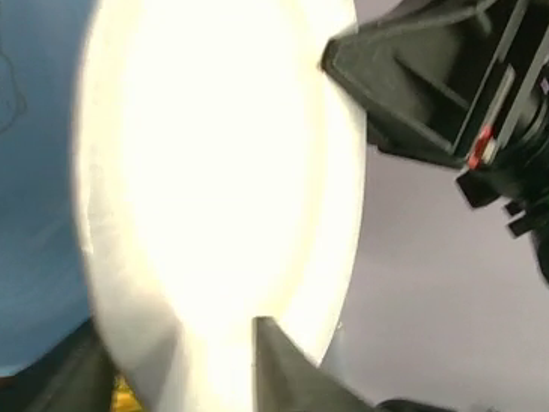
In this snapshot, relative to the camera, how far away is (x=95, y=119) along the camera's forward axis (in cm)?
11.4

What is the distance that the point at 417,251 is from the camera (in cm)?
68.4

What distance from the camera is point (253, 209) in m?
0.208

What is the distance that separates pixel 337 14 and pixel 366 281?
52.1 centimetres

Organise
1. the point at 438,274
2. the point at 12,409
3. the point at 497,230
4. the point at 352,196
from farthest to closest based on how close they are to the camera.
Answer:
the point at 438,274 → the point at 497,230 → the point at 352,196 → the point at 12,409

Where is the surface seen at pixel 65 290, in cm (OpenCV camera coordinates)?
(-8.4, 3.4, 22.7)

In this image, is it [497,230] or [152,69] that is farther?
[497,230]

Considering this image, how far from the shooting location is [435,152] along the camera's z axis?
281 mm

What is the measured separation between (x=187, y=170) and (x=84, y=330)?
64mm

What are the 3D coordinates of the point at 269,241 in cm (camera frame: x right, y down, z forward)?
(-0.2, 1.3, 21.7)

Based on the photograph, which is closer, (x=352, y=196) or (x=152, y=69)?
(x=152, y=69)

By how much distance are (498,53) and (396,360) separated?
56.2cm

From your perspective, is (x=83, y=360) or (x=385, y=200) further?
(x=385, y=200)

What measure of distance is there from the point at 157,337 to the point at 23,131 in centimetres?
11.6

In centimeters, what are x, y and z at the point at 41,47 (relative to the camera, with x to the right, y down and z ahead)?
(-9.1, -6.2, 22.4)

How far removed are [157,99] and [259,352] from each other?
0.070 m

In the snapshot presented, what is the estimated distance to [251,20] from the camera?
19.7cm

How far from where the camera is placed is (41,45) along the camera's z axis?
0.224 metres

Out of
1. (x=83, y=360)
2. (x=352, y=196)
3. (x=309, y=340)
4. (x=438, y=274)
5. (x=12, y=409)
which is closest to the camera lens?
(x=12, y=409)

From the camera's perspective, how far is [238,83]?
19.7cm

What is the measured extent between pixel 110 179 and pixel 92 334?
0.110ft

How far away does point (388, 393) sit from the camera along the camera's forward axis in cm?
80.1

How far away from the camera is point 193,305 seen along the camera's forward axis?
171 millimetres
